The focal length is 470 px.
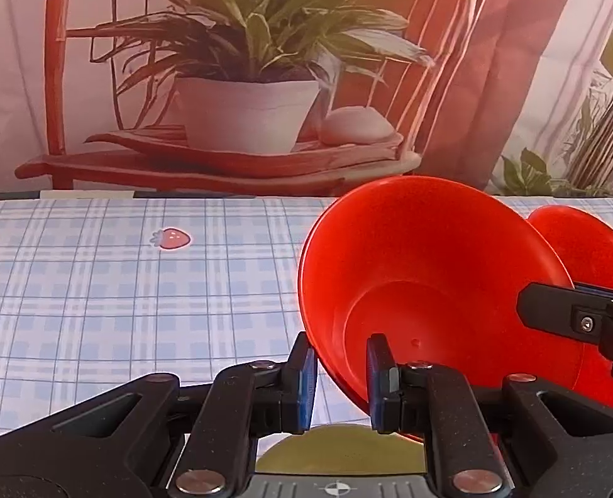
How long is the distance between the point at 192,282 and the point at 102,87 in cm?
21.1

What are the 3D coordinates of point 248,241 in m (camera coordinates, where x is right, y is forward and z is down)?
(-0.044, 0.355, -0.006)

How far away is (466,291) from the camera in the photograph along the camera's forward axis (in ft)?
0.629

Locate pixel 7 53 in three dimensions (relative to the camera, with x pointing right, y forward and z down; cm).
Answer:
(-27.2, 33.1, -17.0)

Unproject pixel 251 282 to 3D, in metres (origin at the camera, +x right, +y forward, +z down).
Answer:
(-0.038, 0.325, 0.023)

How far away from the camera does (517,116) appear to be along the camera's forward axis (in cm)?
50.6

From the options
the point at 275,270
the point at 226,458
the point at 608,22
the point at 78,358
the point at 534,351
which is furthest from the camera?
the point at 608,22

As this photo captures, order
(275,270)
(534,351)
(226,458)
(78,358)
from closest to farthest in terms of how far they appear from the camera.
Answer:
(226,458)
(534,351)
(78,358)
(275,270)

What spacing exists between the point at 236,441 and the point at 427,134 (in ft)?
1.607

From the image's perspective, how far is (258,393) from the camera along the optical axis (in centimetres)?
9.6

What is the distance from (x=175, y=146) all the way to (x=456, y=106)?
30.4cm

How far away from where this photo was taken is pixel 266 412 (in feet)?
0.312

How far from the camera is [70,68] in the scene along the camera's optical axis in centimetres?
36.2

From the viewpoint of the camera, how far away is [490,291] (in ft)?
0.617

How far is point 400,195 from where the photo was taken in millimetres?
188

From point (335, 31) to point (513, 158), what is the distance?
30.3 centimetres

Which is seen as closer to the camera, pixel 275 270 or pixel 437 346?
pixel 437 346

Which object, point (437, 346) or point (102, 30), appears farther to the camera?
point (102, 30)

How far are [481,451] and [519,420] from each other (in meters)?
0.018

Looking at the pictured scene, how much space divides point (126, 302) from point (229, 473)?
0.848 feet

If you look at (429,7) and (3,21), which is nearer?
(3,21)

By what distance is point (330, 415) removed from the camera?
10.35 inches

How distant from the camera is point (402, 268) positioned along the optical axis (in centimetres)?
19.3
